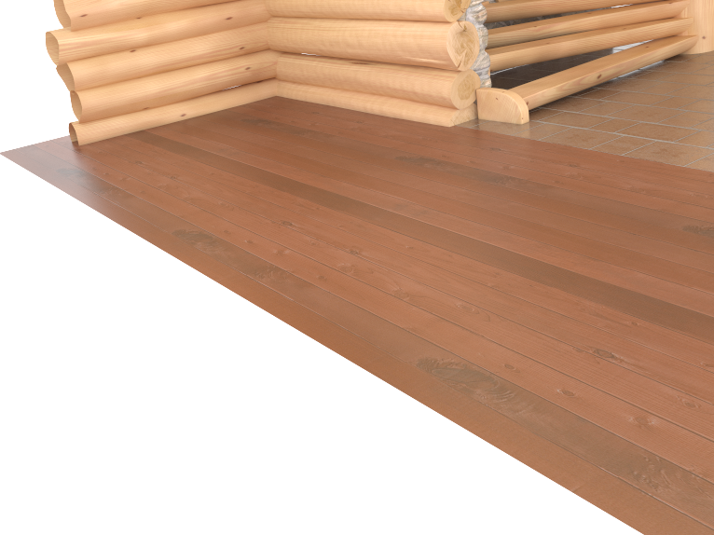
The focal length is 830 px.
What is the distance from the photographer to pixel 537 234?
4.79 meters

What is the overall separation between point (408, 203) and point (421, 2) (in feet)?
7.97

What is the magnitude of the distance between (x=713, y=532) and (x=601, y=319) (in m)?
1.42

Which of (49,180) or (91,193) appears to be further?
(49,180)

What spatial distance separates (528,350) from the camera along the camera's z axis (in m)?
3.59

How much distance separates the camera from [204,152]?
25.1ft

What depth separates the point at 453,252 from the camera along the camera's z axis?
4.72 metres

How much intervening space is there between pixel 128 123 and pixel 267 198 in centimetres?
335

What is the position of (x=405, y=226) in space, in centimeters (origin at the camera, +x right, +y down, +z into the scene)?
(30, -26, 521)

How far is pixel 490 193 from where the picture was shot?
5.55 metres

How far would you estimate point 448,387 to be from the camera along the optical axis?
3.42 meters

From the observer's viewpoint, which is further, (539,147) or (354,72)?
(354,72)

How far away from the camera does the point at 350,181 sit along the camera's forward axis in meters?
6.23

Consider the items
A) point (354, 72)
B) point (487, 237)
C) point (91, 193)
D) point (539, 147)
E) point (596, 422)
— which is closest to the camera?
point (596, 422)

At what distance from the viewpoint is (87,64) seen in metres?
8.43

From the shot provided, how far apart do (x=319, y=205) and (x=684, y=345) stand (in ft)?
9.77

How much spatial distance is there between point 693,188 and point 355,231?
7.04 ft

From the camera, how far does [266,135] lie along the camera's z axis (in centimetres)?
794

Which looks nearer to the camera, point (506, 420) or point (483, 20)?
point (506, 420)

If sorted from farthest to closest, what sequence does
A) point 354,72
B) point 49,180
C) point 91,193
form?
point 354,72, point 49,180, point 91,193

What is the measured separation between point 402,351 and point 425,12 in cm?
427

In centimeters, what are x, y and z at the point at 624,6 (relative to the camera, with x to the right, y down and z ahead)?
(287, -279, 875)

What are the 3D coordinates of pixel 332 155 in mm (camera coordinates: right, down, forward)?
(-206, -945, 6976)
